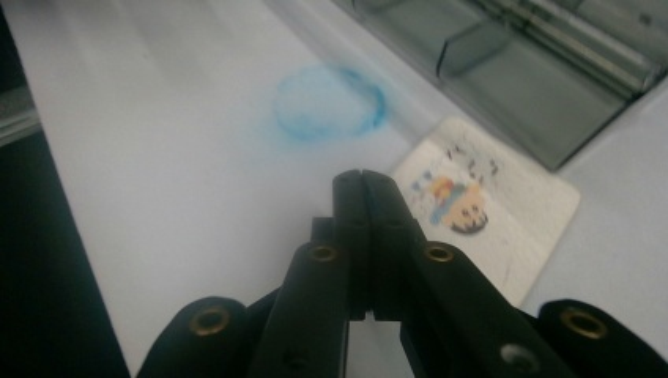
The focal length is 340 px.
What's the distance to the point at x=84, y=226 from the camera position?
[1] 7.1 cm
[2] 12.0 cm
[3] 20.1 cm
2

I'm trying to figure out if the point at x=382, y=348 or the point at x=408, y=194 is closer to the camera. Which?
[1] the point at x=408, y=194
[2] the point at x=382, y=348
2

Compute the depth of the point at x=55, y=285 in camera coordinates.
[1] 11.7 cm
[2] 17.7 cm
1

Okay, the point at x=399, y=73 versus the point at x=482, y=145: which one's closer to the camera?
[1] the point at x=482, y=145
[2] the point at x=399, y=73
1

How far does the camera sit from the point at x=254, y=139?
[1] 20.6 cm
[2] 30.6 cm
[3] 13.8 cm
3

